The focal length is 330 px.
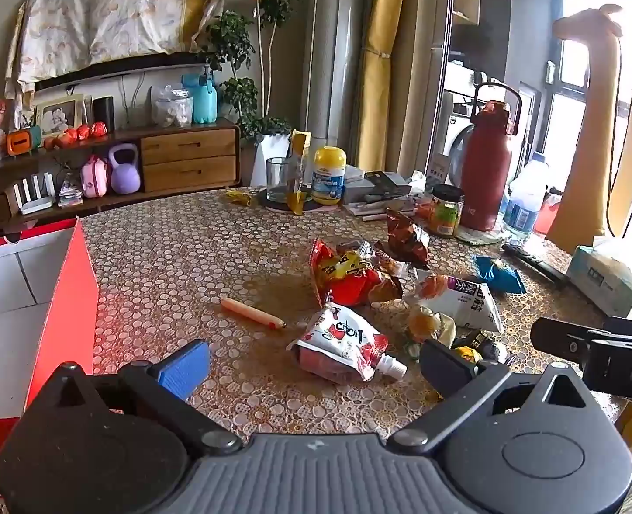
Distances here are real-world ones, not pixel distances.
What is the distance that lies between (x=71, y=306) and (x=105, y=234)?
0.310m

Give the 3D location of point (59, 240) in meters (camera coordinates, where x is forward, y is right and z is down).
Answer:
(0.295, -0.297, -0.022)

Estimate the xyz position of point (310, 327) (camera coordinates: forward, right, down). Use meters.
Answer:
(0.296, -0.005, 0.064)

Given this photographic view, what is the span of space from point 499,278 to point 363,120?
53.63 inches

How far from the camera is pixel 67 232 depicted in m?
0.296

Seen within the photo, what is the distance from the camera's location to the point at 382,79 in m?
1.492

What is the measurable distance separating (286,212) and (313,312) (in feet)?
0.906

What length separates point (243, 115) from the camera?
62.97 inches

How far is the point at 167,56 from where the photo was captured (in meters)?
1.378

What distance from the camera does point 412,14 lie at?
49.08 inches

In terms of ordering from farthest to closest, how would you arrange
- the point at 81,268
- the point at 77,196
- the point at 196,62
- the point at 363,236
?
the point at 196,62 > the point at 77,196 > the point at 363,236 > the point at 81,268

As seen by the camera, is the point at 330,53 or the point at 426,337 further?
the point at 330,53

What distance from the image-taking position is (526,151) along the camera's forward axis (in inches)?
83.75

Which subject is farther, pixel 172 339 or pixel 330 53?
pixel 330 53

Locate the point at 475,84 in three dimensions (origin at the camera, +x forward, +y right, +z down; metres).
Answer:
(1.582, 0.943, -1.028)

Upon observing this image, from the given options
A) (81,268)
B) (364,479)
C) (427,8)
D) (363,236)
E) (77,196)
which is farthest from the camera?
(77,196)

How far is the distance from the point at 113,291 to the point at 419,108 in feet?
5.229

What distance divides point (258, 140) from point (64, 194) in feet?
3.501

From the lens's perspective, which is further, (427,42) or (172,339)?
(427,42)

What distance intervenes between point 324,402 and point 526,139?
2658mm

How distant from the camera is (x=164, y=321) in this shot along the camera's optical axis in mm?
327

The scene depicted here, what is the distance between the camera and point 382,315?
14.49 inches

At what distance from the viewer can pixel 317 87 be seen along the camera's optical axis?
5.134ft
